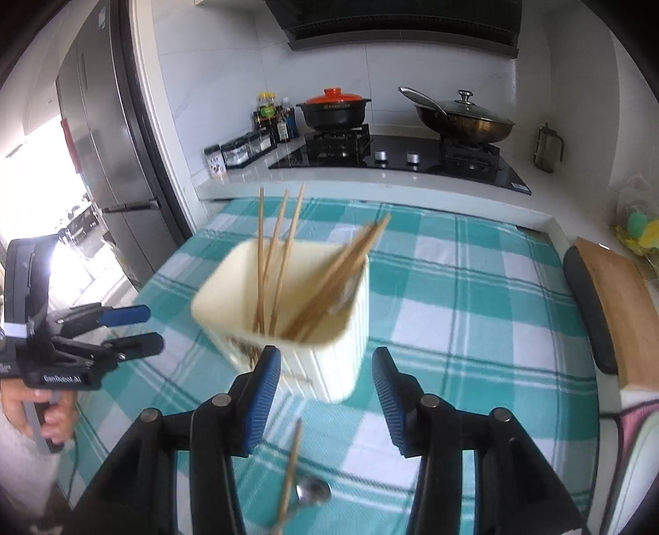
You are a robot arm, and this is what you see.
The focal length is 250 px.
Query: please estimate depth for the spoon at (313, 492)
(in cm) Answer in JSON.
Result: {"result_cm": 18.1}
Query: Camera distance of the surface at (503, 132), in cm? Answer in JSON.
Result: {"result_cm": 47.5}
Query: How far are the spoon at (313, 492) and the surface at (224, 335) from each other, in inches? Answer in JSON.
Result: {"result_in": 6.9}
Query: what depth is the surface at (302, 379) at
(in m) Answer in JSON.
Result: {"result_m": 0.232}
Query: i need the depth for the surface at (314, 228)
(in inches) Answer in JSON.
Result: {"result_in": 20.8}
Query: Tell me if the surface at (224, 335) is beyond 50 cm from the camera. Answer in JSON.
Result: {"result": false}
